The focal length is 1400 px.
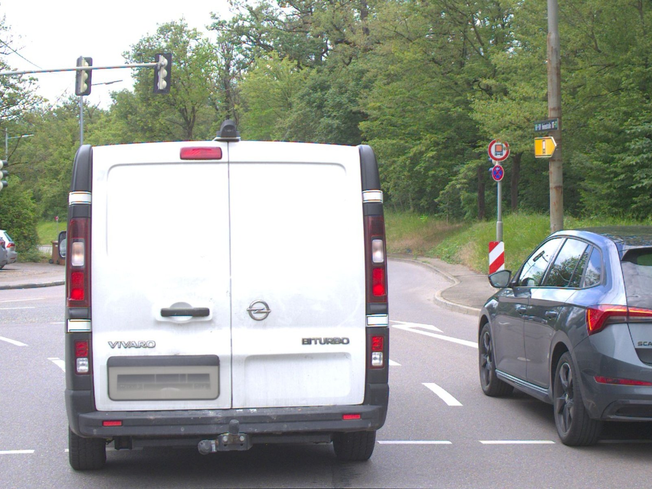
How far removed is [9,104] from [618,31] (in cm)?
3242

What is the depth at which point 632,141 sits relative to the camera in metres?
31.5

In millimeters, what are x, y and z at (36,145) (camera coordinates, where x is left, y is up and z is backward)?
(11759, 3985, -56629)

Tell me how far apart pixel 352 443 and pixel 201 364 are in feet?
2.97

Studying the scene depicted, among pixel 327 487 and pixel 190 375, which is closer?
pixel 190 375

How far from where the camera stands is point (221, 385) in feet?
24.0

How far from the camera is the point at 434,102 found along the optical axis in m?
57.2

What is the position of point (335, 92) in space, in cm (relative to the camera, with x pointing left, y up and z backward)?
(-56, 867, -7998)

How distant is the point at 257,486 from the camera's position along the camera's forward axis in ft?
26.0

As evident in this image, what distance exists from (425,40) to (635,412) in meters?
48.5

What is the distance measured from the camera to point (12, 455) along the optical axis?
905 cm

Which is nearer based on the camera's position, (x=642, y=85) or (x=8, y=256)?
(x=642, y=85)

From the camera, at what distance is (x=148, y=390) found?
7.38 m

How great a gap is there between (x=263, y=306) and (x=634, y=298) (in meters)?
2.47

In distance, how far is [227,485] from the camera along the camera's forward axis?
7912mm

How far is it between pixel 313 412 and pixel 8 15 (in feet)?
175

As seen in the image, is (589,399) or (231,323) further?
(589,399)

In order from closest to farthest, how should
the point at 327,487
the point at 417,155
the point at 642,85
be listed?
1. the point at 327,487
2. the point at 642,85
3. the point at 417,155

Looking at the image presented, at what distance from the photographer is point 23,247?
48.5 meters

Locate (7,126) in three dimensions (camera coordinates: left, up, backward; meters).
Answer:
(12.72, 4.66, -55.67)

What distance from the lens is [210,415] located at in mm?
7412

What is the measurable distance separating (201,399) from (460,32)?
54697 mm

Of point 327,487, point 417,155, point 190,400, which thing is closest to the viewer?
point 190,400
